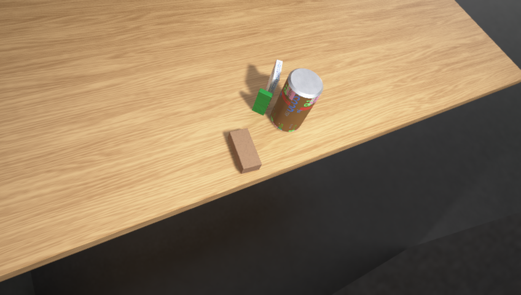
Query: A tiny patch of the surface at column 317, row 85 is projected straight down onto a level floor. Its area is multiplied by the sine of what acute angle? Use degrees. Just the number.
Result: 90
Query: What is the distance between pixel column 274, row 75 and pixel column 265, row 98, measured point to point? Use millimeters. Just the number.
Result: 46
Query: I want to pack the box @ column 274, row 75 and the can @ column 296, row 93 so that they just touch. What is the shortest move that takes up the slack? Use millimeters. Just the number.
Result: 12
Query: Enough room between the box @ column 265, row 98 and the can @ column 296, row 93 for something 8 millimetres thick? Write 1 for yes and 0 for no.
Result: 1
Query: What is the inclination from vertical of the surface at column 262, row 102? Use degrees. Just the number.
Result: 0
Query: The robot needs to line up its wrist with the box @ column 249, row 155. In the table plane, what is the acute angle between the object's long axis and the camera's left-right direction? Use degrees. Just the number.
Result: 69
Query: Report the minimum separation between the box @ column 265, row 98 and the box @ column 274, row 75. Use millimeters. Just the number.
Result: 11
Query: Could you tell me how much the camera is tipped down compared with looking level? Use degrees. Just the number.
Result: 58
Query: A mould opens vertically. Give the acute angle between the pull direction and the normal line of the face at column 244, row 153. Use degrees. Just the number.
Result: 0
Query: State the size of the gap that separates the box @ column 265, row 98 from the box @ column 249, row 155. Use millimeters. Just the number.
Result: 59
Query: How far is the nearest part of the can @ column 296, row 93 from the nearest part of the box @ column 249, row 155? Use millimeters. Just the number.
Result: 64
